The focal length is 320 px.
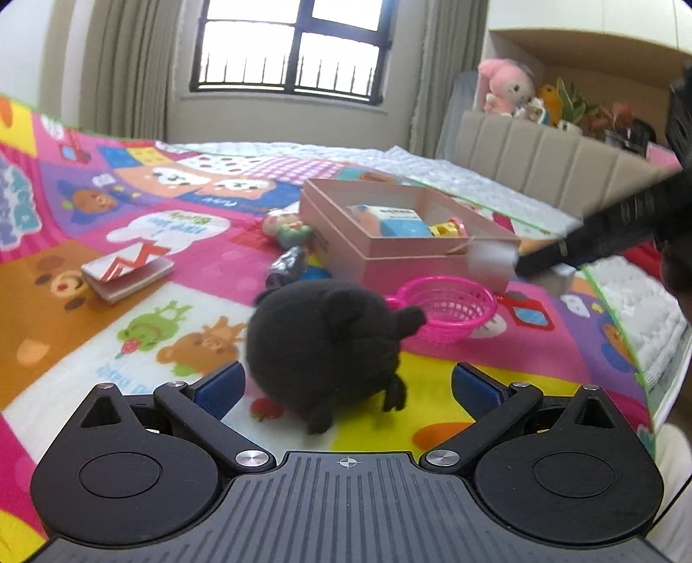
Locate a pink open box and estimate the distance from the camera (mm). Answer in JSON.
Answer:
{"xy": [406, 256], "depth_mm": 260}

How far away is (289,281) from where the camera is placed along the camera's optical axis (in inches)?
10.41

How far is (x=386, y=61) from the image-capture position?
194.2cm

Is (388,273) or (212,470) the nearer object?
(212,470)

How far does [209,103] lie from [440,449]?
2198 mm

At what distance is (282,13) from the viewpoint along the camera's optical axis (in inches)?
61.87

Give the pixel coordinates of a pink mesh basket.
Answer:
(449, 307)

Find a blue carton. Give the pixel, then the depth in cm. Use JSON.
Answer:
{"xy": [399, 222], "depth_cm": 35.3}

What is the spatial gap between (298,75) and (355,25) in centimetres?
60.4

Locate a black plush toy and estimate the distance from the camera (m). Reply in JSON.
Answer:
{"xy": [329, 342], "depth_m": 0.143}

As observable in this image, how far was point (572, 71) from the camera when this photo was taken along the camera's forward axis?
1.225m

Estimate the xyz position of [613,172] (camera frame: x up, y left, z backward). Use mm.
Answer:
(405, -948, -803)

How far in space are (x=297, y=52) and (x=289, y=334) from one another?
7.521ft

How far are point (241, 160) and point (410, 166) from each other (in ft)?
2.135

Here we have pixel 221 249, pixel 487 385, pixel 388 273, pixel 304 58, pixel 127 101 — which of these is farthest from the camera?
pixel 304 58

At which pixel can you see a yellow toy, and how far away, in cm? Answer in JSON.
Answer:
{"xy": [447, 228], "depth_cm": 38.1}

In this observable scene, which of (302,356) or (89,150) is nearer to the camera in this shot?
(302,356)

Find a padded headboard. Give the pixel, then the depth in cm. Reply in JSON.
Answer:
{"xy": [541, 152], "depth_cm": 109.2}

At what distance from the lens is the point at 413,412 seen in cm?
17.7

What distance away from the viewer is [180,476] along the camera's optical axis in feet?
0.164

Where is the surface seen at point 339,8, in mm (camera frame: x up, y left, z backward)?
(1983, 55, -1670)

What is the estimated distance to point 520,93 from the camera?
128.3cm

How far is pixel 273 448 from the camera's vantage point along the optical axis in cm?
14.3
